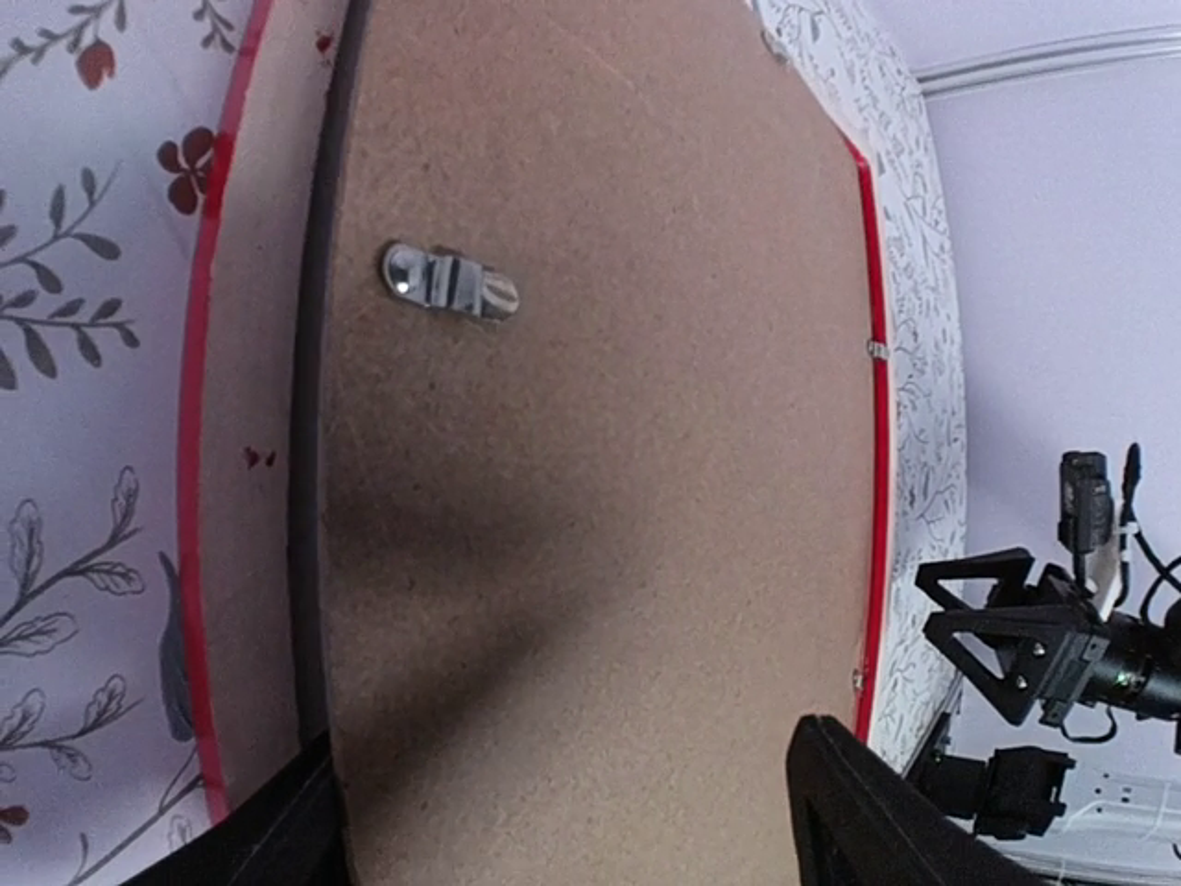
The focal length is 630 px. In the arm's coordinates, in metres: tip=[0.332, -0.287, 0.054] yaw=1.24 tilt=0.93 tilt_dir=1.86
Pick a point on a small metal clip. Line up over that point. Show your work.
Small metal clip: at (440, 281)
Going straight down, the gripper lands at: (454, 695)
Error right in the picture ≈ -0.001 m
Error up in the picture ≈ 0.084 m
Picture right, in the arm's axes = (cos(yaw), sin(yaw)) = (cos(1.24), sin(1.24)) = (0.325, 0.946)
Picture up, in the arm's axes = (-sin(yaw), cos(yaw)) = (-0.946, 0.325)
Move = error right × picture right + error up × picture up = -0.001 × (0.325, 0.946) + 0.084 × (-0.946, 0.325) = (-0.080, 0.026) m
Goal = tip + move = (0.332, -0.287) + (-0.080, 0.026) = (0.252, -0.261) m
Length of the move = √((-0.080)² + 0.026²) = 0.084 m
Already lined up (within 0.02 m)? 0.084 ≥ 0.02, so no
